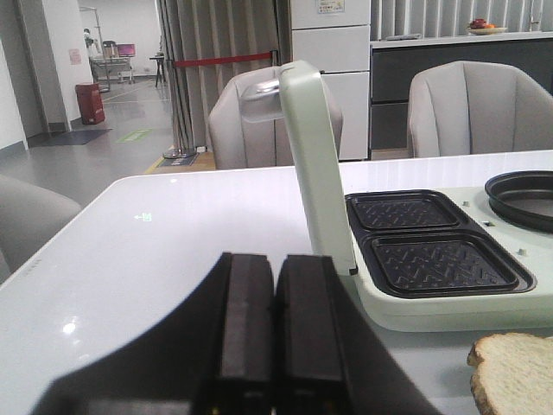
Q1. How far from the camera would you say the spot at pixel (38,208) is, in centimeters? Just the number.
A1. 71.3

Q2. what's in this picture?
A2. A pale green appliance with its lid up, showing dark grill plates and a round black pan, sits on a white table with bread in the near corner and chairs behind.

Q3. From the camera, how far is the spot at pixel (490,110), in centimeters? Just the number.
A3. 137.3

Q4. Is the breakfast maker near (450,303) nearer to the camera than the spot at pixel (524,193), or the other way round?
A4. breakfast maker near (450,303)

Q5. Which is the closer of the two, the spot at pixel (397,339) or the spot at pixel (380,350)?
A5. spot at pixel (380,350)

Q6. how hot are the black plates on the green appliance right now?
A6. Can't tell from a photo.

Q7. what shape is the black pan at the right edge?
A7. It's round, though the photo's edge cuts it off.

